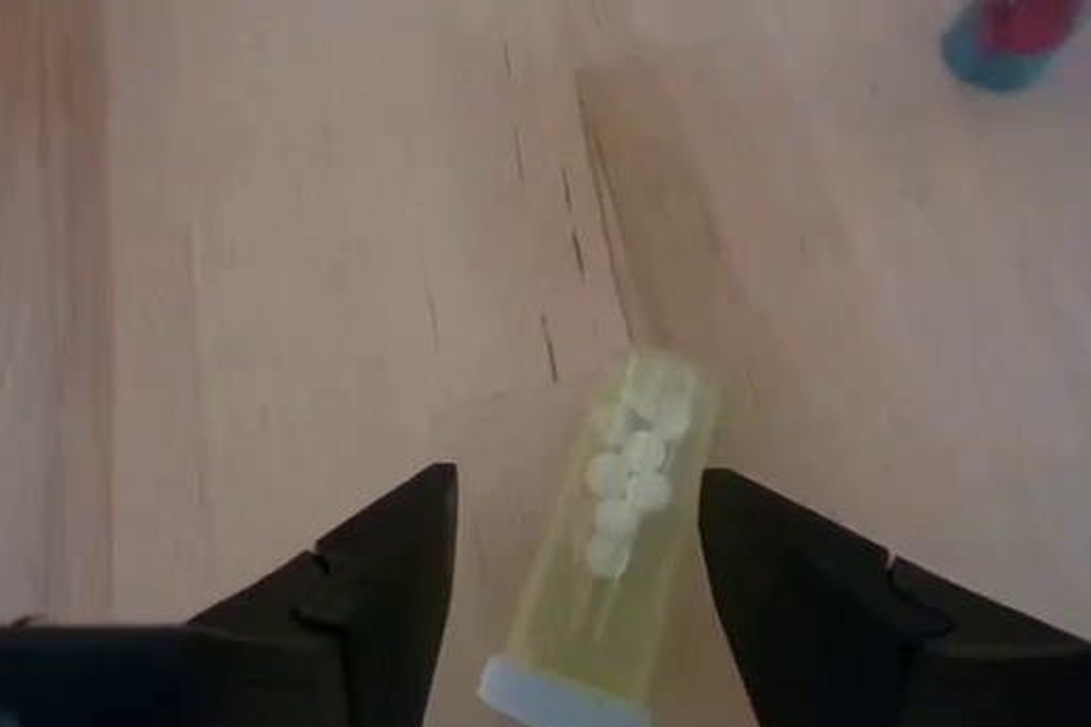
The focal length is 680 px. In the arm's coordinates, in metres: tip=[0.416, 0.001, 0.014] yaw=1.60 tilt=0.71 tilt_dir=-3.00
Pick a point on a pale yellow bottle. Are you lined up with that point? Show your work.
Pale yellow bottle: pixel (624, 540)
Where the gripper would land, going straight down: (594, 523)
Gap right in the picture ≈ 0.006 m
Gap up in the picture ≈ -0.003 m
Picture right, in the arm's axes = (cos(yaw), sin(yaw)) = (cos(1.60), sin(1.60)) = (-0.029, 1.000)
Picture up, in the arm's axes = (-sin(yaw), cos(yaw)) = (-1.000, -0.029)
Move = gap right × picture right + gap up × picture up = 0.006 × (-0.029, 1.000) + (-0.003) × (-1.000, -0.029) = (0.003, 0.006) m
Target = tip + move = (0.416, 0.001) + (0.003, 0.006) = (0.419, 0.007) m
Distance to move = √(0.003² + 0.006²) = 0.007 m
Lined up (within 0.02 m)? 0.007 < 0.02, so yes
